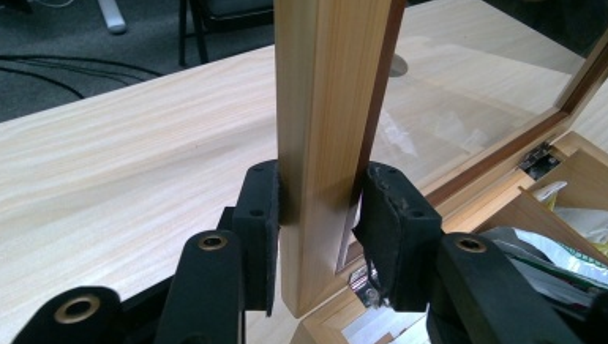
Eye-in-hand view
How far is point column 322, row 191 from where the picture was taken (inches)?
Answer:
3.5 inches
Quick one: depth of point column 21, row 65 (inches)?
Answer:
47.8 inches
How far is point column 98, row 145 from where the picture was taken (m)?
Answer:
0.274 meters
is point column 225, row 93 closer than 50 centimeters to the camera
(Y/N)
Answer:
Y
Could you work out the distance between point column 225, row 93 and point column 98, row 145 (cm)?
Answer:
12.1 centimeters
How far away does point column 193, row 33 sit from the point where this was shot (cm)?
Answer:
125.9 centimeters
